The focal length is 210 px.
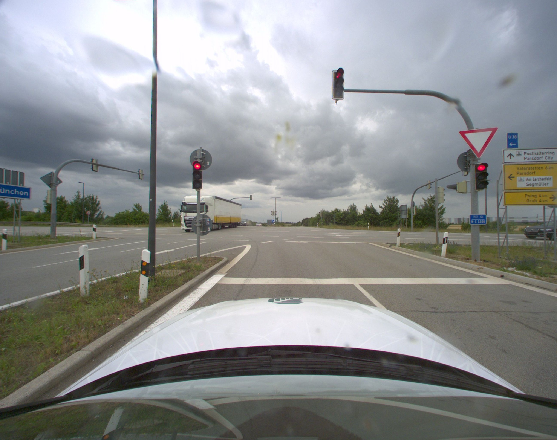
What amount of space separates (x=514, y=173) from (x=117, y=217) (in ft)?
161

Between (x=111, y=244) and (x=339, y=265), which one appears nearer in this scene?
(x=339, y=265)

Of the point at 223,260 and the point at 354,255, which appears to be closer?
the point at 223,260

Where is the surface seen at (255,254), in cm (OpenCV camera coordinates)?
(-115, 150, 882)

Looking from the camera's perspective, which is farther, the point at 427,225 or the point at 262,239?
the point at 427,225

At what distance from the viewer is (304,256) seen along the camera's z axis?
27.8ft

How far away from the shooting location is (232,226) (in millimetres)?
32202

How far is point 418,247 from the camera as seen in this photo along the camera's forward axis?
10228 mm

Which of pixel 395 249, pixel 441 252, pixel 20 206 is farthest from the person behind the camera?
pixel 20 206

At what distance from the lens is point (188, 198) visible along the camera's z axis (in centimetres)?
2192

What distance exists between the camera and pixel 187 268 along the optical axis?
6048 mm

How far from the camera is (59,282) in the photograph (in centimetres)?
517

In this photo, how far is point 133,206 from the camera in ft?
133

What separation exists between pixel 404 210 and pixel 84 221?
56.0 m

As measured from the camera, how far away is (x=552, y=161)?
840cm

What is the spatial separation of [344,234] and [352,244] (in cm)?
768

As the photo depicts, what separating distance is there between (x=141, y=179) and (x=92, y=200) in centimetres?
2712

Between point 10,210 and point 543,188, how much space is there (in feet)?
238

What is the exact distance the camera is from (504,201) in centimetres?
851

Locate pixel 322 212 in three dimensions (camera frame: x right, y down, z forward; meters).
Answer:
(10.51, -1.64, 54.22)

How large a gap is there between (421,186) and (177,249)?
2854 centimetres

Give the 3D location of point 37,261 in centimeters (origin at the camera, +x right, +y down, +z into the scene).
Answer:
(-908, 156, 774)

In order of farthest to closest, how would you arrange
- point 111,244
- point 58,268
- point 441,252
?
point 111,244 → point 441,252 → point 58,268
